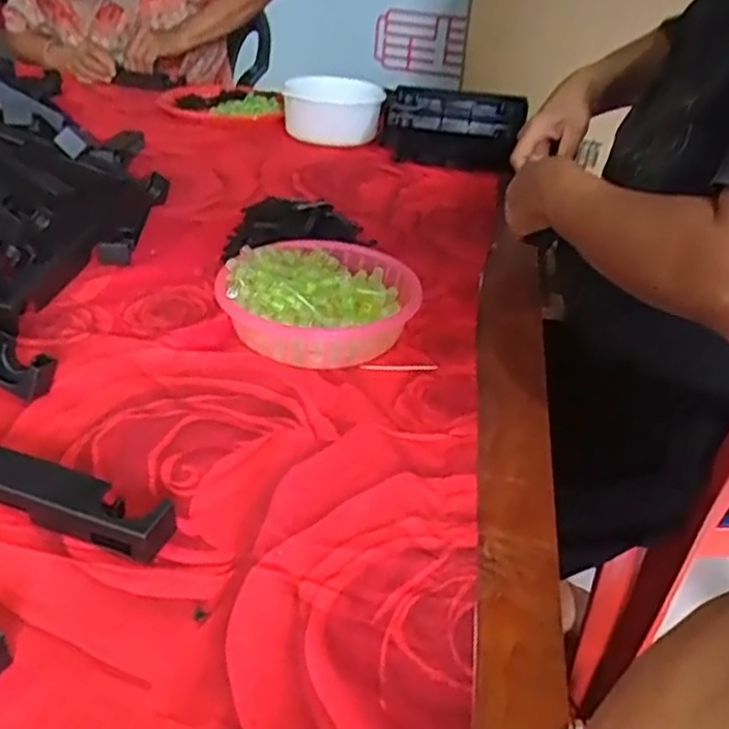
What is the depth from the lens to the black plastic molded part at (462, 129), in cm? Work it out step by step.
Edge pixels: (381, 121), (517, 134)
Real span across the view ≈ 21.1 cm
Span in pixels = √((517 - 381)² + (134 - 121)²) = 137 px
Focal length ≈ 730 px
Depth = focal length · real span / span in pixels = 730 · 21.1 / 137 = 112.4 cm
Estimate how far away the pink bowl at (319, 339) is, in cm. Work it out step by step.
Edge pixels: (215, 296), (422, 296)
Real span across the view ≈ 18.1 cm
Span in pixels = 422 - 215 = 207 px
Depth = focal length · real span / span in pixels = 730 · 18.1 / 207 = 63.8 cm
